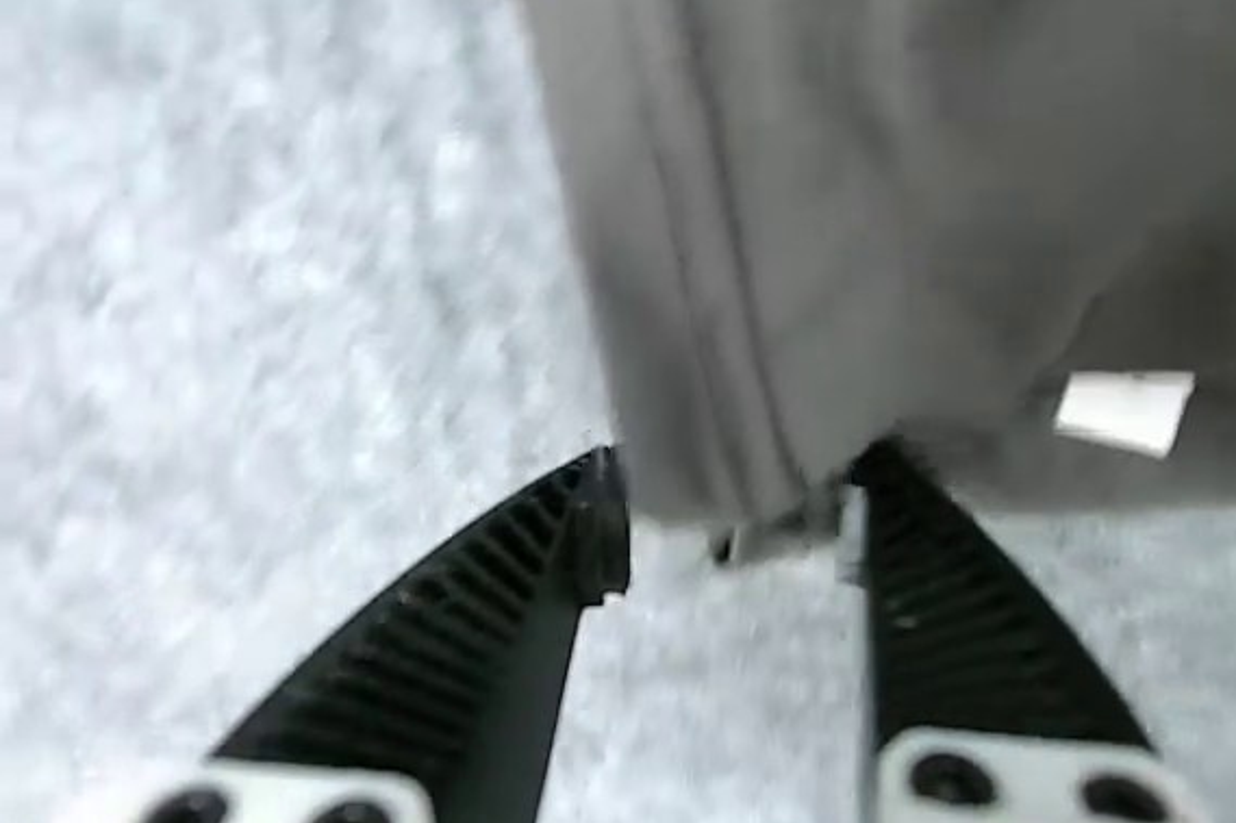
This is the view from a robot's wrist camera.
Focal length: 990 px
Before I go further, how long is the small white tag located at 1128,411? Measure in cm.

1.5

